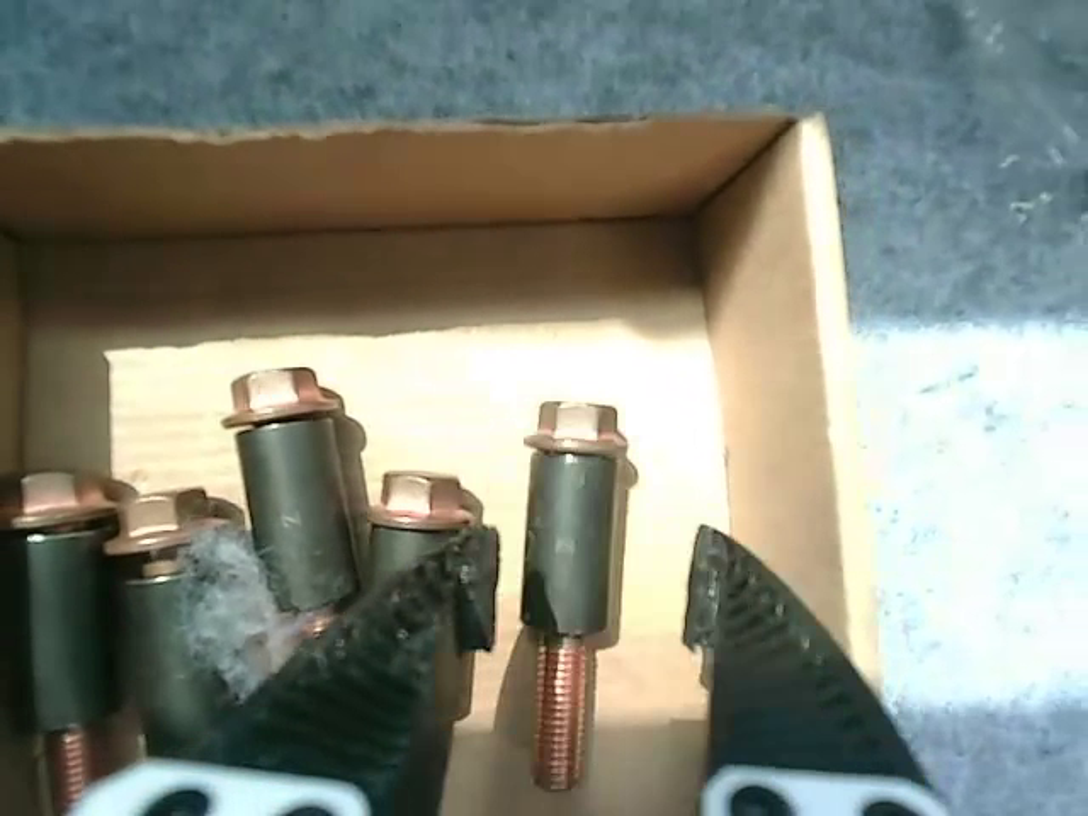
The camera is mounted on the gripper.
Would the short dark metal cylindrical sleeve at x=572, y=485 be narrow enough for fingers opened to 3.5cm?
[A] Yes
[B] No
A
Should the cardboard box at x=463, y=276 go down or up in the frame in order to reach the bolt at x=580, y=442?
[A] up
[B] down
B
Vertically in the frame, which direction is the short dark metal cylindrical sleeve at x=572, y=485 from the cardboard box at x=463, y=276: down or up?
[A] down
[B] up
A
